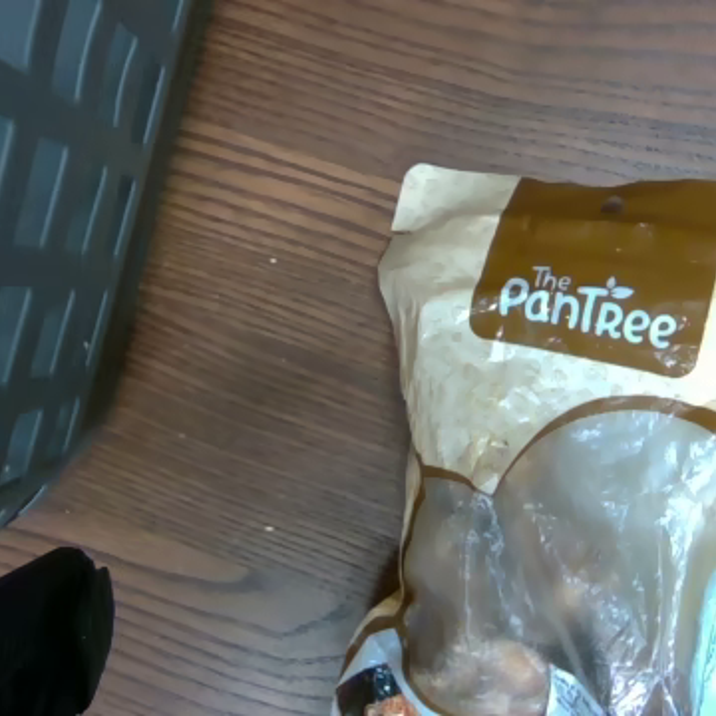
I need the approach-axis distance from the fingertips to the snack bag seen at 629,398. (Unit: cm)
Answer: 9.9cm
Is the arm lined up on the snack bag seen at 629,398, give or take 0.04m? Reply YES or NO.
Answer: NO
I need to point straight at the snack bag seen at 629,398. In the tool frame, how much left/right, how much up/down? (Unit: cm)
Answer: 6.6cm right and 2.4cm down
